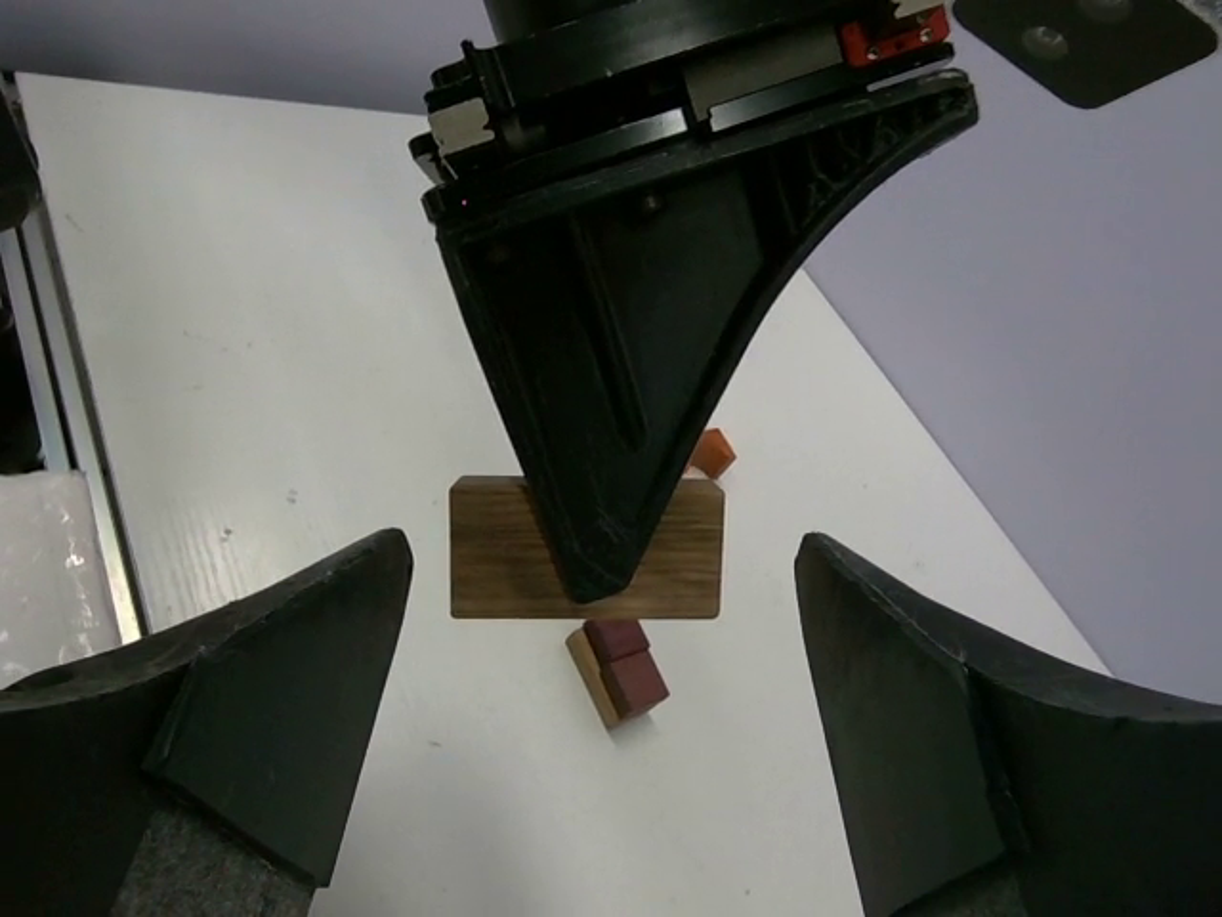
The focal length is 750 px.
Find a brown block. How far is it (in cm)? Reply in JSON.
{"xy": [613, 639], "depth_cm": 43.9}
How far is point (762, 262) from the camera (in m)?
0.144
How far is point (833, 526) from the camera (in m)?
0.629
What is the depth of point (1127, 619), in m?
0.667
